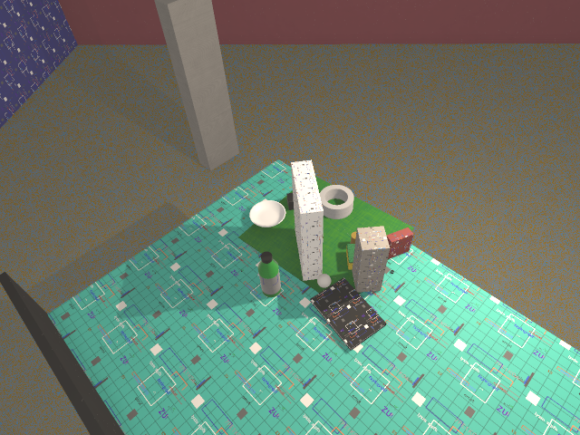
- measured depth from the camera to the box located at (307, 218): 0.994 m
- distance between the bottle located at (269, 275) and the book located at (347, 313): 0.235 m
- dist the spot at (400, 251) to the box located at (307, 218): 0.383 m
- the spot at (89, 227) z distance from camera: 2.219 m
